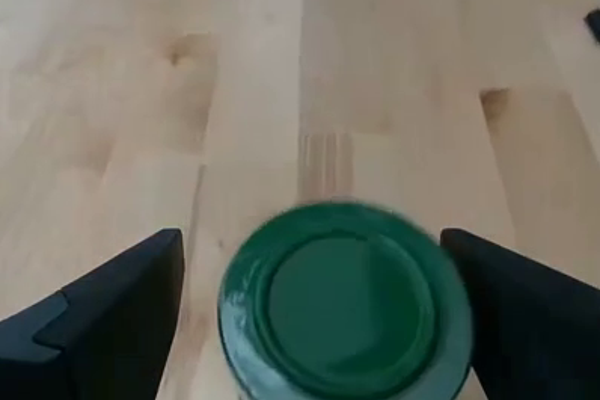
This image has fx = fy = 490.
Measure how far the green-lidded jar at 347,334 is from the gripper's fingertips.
3.0 centimetres
